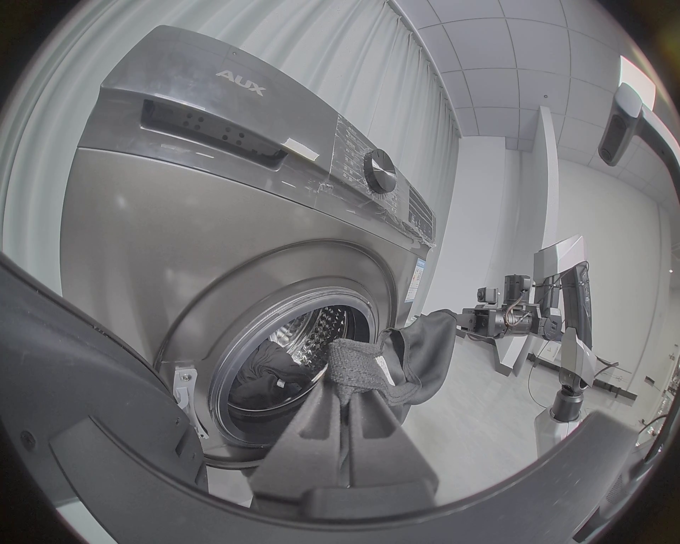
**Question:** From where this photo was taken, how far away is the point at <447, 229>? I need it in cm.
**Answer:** 220.1

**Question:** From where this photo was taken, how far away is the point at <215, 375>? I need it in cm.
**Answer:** 15.8

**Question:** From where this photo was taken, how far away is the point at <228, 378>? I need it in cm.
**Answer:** 16.8

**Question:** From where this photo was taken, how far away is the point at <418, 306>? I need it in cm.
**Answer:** 226.5

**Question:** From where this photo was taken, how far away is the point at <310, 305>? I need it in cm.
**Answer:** 22.1

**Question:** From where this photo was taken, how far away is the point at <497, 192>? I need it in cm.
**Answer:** 181.1

